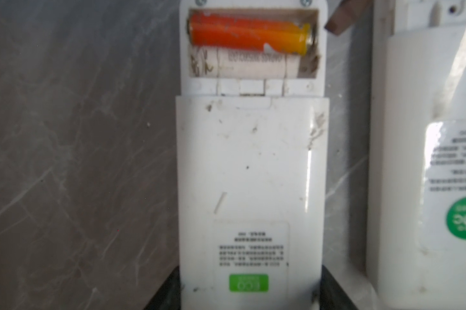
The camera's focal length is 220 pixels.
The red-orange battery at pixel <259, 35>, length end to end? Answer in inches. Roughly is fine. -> 2 in
